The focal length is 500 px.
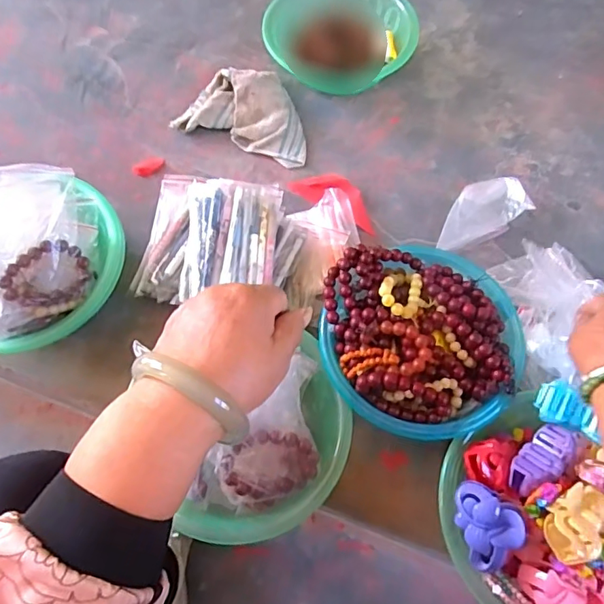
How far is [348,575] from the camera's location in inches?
27.41

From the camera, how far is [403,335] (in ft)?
1.75

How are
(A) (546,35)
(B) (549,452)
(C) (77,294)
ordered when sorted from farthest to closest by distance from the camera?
(A) (546,35)
(C) (77,294)
(B) (549,452)

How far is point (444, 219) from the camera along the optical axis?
712mm

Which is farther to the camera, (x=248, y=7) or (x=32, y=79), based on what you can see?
(x=248, y=7)

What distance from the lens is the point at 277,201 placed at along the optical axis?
2.025ft

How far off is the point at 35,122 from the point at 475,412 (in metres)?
0.76

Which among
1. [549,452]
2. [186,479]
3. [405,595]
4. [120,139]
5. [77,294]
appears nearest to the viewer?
[186,479]

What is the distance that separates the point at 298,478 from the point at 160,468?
288 mm

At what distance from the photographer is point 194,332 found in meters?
0.29

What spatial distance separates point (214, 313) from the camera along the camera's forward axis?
0.29m

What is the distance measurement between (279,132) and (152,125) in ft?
0.66

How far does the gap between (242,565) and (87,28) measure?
90.3 centimetres

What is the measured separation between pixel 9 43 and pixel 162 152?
0.36m

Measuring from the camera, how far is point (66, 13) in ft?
2.87

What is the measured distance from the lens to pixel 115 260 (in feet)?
1.97

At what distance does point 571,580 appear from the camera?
454mm

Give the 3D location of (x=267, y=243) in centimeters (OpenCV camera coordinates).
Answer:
(-4.1, -7.0, 59.8)

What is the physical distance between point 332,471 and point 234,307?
29.6 cm

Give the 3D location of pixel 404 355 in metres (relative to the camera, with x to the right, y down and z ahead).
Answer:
(0.110, 0.057, 0.541)

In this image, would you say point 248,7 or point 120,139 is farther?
point 248,7

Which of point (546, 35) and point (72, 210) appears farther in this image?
point (546, 35)

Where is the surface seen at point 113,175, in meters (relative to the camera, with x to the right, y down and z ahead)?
(-0.275, -0.185, 0.733)
